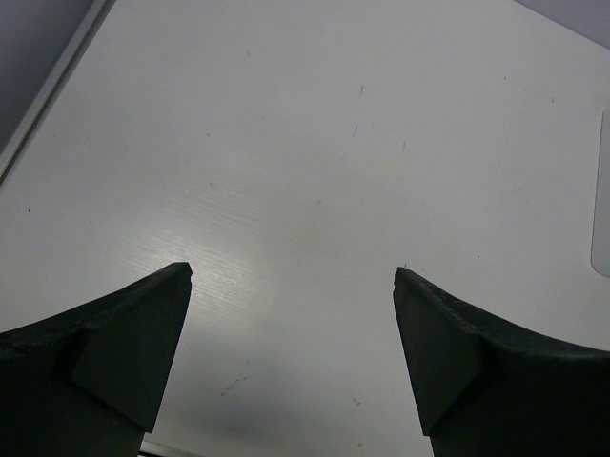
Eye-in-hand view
(1) Of point column 238, row 267 and point column 497, row 35, which one is farther from the camera?
Solution: point column 497, row 35
(2) What is the distance between the camera and point column 47, row 264?
Solution: 33.8 centimetres
(3) how far away is point column 554, row 249 from the camera in this shot
Solution: 47.4 centimetres
(4) Find the depth of point column 329, row 159.
Solution: 42.7 centimetres
(5) Please give distance of point column 47, row 264 from point column 329, row 159.
Solution: 30.0 centimetres
(6) From this vantage point, how far off is point column 402, row 199?
Solution: 43.8 centimetres
(7) In this picture, how far from the camera is point column 50, row 32?
Solution: 40.2 centimetres
